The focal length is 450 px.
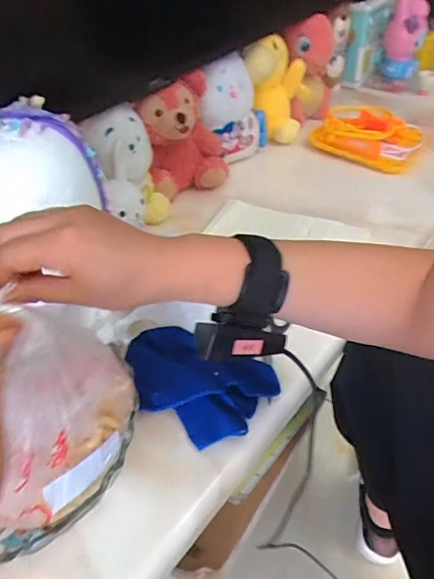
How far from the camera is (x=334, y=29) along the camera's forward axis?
91.7 centimetres

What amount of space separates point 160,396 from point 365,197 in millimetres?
526

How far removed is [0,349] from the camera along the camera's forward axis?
24.6 cm

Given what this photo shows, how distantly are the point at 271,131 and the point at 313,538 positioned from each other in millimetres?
776

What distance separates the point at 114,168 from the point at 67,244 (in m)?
0.378

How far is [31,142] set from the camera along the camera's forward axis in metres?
0.421

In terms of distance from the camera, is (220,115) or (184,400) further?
(220,115)

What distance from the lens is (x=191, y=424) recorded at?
1.628 feet

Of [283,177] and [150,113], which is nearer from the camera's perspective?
[150,113]

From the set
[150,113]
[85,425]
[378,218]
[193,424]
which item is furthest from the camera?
[378,218]

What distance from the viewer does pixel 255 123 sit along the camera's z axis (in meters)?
0.860

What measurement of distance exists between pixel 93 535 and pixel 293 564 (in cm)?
46.0

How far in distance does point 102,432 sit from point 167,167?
20.59 inches

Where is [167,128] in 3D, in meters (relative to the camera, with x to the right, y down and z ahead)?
(-0.078, -0.251, 0.708)

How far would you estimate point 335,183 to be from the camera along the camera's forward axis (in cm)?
82.8

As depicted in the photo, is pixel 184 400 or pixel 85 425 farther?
pixel 184 400

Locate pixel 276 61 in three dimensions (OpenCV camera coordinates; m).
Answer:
(0.108, -0.416, 0.828)

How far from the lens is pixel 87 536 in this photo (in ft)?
1.434

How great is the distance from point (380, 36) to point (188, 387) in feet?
3.069

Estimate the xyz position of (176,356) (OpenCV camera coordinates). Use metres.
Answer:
(-0.048, 0.079, 0.534)

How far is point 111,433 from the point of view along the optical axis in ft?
1.228

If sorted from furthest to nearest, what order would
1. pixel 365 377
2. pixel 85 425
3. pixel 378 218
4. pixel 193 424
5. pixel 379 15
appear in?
pixel 379 15 > pixel 378 218 > pixel 365 377 > pixel 193 424 > pixel 85 425

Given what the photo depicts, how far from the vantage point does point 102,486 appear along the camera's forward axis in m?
0.368
